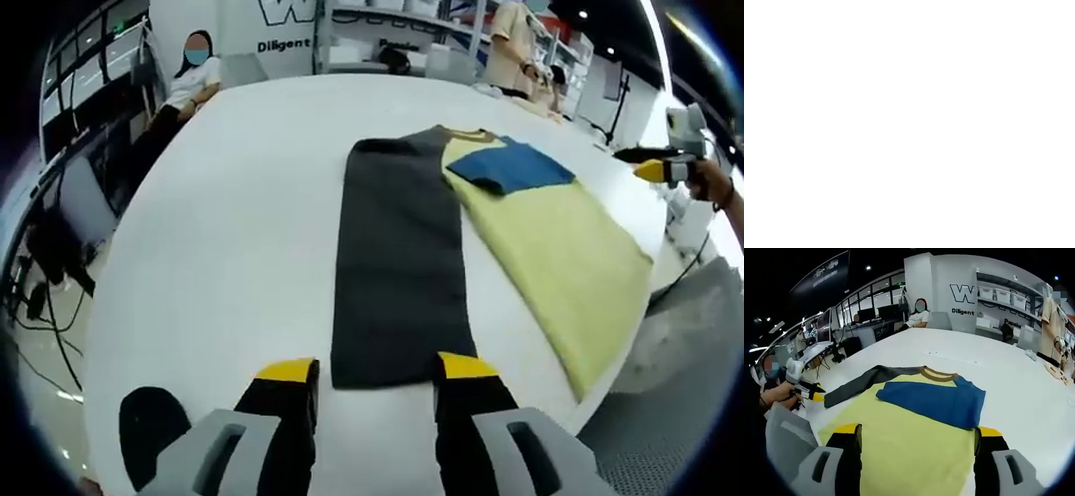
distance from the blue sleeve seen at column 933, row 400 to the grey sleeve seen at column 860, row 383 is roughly 0.268 m
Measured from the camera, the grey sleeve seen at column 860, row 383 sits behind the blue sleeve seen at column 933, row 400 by 0.087 m.
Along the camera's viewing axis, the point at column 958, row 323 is 2.219 m out.
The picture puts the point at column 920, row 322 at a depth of 1.758 m.
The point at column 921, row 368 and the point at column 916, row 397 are 0.150 m apart.
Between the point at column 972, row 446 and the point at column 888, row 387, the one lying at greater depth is the point at column 888, row 387.
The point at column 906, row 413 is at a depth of 0.260 m.
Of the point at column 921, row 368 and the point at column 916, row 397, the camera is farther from the point at column 921, row 368.
